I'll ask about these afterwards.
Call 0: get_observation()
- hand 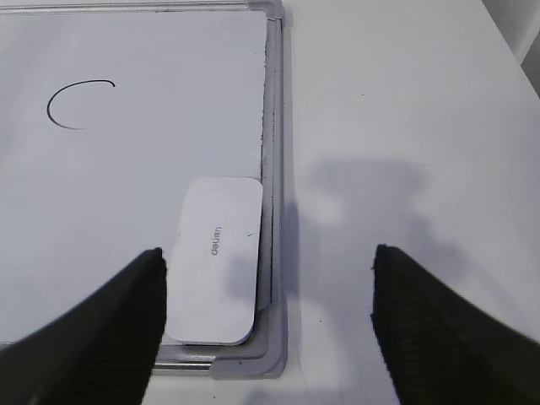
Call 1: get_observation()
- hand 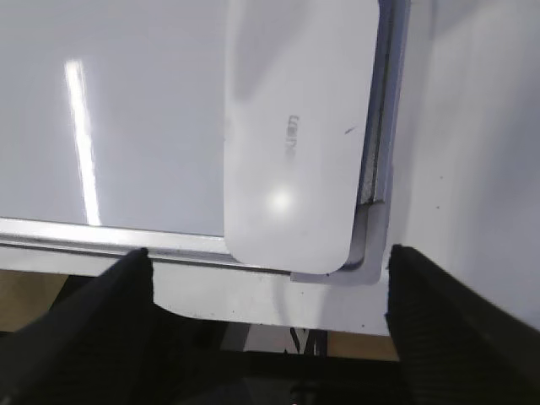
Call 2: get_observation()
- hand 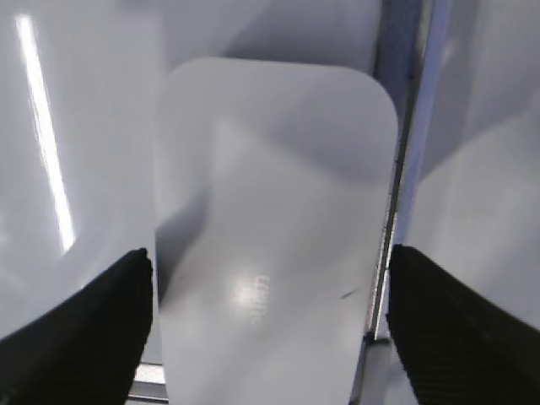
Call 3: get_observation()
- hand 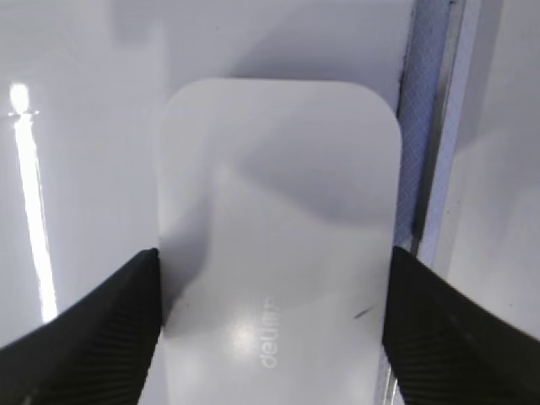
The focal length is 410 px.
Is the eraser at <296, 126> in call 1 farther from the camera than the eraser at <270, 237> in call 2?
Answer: Yes.
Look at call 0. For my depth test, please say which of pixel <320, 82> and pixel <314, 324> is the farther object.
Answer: Pixel <320, 82>.
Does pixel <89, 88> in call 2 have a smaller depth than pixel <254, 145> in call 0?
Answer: Yes.
